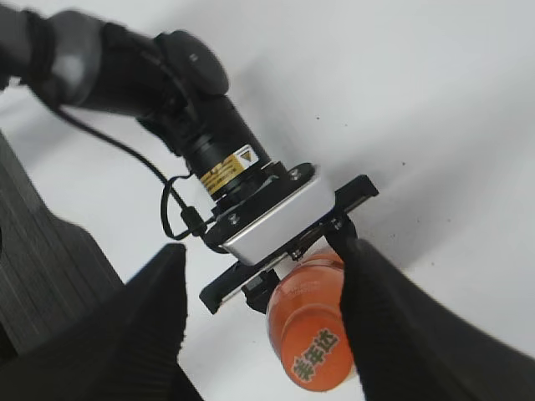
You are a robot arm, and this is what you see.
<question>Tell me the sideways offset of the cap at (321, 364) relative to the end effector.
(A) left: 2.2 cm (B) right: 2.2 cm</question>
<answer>B</answer>
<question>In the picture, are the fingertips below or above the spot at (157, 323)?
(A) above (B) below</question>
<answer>A</answer>
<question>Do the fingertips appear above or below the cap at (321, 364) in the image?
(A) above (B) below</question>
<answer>A</answer>
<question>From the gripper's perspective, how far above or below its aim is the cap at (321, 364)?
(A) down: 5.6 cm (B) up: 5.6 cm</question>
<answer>A</answer>
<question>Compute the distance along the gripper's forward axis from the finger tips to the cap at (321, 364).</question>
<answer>1.6 cm</answer>
